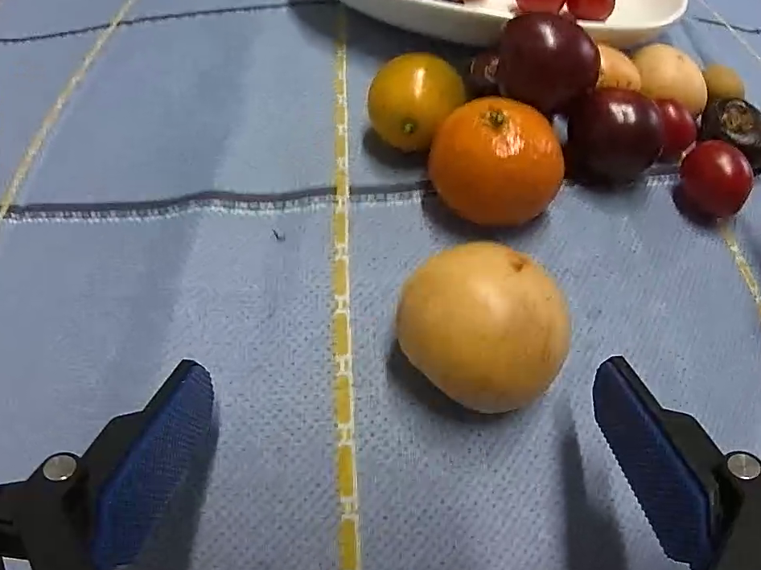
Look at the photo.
Would the dark fruit at (548, 64) survive a crop that discards the left half of the image? -> Yes
Assuming the smooth yellow-orange fruit at (481, 322) and the dark fruit at (548, 64) were identical in real size, which would cover more pixels, the dark fruit at (548, 64) or the smooth yellow-orange fruit at (481, 322)? -> The smooth yellow-orange fruit
